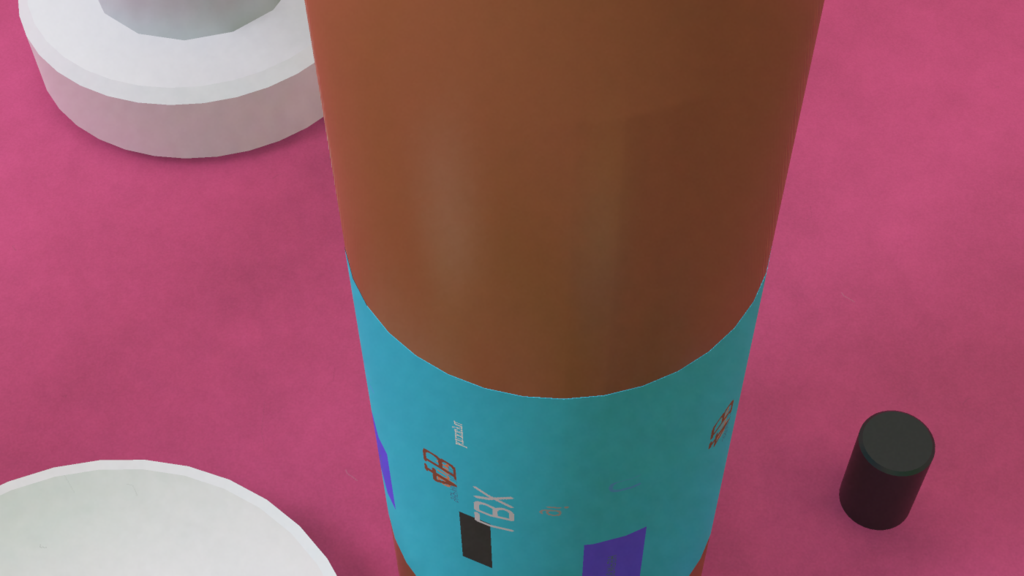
How far is the cylinder at (886, 469) from me, looking through this camera? Give it in cm. Roughly is fine. 41
Can you tell me which is farther away, the surface at (495, 232) or the surface at (113, 485)? surface at (113, 485)
I want to know how far the cylinder at (886, 469) is from the surface at (369, 240). Give it in cm. Roughly is fine. 20
For this image, determine the depth of the surface at (78, 338). Give it in cm. Roughly is fine. 48
Give me the range from the camera to the surface at (369, 240). Give it in cm. Roughly is fine. 27
